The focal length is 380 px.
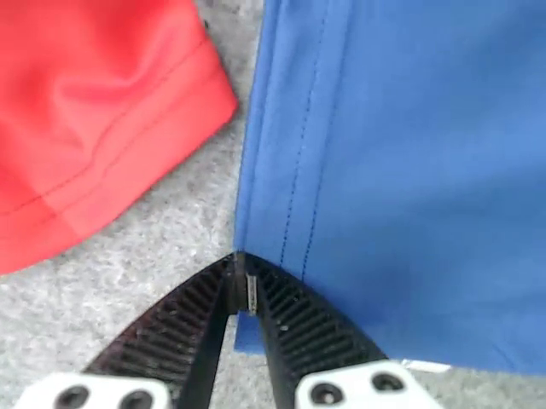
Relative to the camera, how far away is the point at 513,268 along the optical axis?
12.0cm

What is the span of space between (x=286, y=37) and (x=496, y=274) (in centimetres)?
9.6

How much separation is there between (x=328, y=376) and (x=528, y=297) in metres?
0.083

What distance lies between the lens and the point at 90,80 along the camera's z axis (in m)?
0.104

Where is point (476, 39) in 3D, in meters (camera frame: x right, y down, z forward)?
(0.057, -0.047, 0.108)

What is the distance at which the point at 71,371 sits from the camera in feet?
0.459

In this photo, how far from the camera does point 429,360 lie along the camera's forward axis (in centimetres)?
13.0

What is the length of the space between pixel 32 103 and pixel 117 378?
7.8cm

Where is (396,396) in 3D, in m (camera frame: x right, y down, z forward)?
(0.023, 0.036, 0.072)

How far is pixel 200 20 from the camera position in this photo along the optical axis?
100mm

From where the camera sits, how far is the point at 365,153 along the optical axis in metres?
0.113

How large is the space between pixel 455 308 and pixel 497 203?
0.036 metres

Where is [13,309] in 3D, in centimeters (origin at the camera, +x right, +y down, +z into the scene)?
(-9.0, 3.6, 13.4)

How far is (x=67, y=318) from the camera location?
0.135 meters

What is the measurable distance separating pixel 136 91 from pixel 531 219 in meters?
0.120

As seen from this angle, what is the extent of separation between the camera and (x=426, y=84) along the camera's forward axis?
111mm

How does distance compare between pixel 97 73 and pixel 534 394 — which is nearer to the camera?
pixel 97 73

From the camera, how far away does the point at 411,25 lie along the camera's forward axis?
107 millimetres
